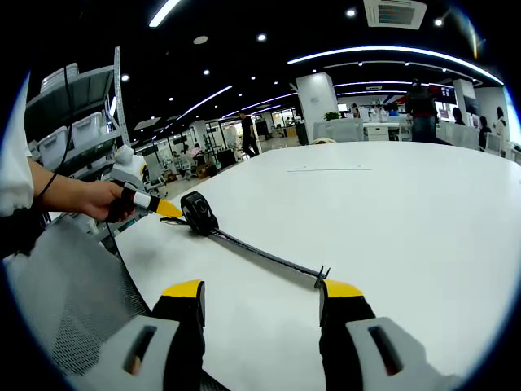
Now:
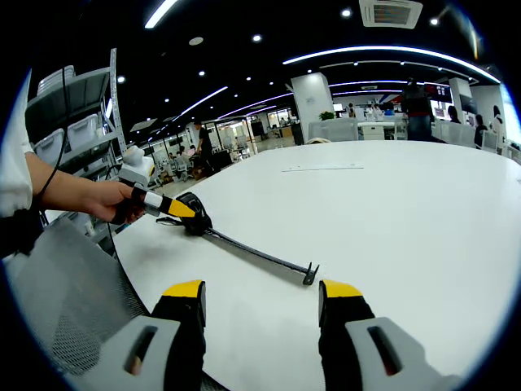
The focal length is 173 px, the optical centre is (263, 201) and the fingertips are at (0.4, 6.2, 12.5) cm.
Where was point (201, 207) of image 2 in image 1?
[207, 207]
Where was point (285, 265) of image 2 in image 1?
[295, 268]
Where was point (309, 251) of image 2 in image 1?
[314, 252]
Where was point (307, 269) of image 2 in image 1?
[318, 273]
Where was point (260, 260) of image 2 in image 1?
[267, 261]
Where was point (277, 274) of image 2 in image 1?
[282, 275]
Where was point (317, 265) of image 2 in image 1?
[328, 269]
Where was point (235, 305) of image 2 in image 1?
[238, 305]
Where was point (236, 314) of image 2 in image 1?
[238, 314]
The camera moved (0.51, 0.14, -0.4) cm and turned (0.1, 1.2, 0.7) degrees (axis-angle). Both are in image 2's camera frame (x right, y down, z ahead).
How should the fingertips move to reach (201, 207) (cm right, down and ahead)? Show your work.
Match in image 1: (207, 207)
Lens distortion: small
Without the rotation = (207, 207) rotated by (-0.1, -1.2, -0.7) degrees = (203, 208)
Shift in x = 203 - 201 = 2 px, too small to triangulate
Depth by eye ~ 34.3 cm
Right of the camera ~ -12.9 cm
Down from the camera ~ 1.2 cm
From the fingertips = (right, down, depth) - fingertips = (-12.9, 1.2, 34.3) - (0.4, 6.2, 12.5) = (-13.3, -5.0, 21.8) cm
Would the fingertips close on that exact spot? no
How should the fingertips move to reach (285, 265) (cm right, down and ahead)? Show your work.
Match in image 1: (295, 268)
Lens distortion: small
Without the rotation = (295, 268) rotated by (-0.1, -1.2, -0.7) degrees = (292, 268)
Shift in x = 292 - 285 = 7 px, too small to triangulate
Depth by eye ~ 20.3 cm
Right of the camera ~ 2.7 cm
Down from the camera ~ 7.9 cm
From the fingertips = (right, down, depth) - fingertips = (2.7, 7.9, 20.3) - (0.4, 6.2, 12.5) = (2.3, 1.7, 7.8) cm
Would the fingertips close on that exact spot? no
